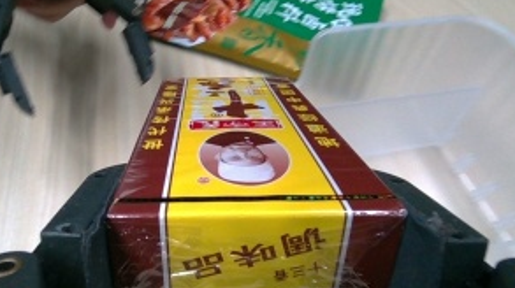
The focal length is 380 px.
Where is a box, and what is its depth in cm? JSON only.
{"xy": [255, 215], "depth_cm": 7.2}
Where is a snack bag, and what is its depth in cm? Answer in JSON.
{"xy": [229, 14], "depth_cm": 38.3}
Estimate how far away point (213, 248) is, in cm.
7.4
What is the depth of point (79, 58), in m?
0.357
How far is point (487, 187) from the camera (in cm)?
27.0
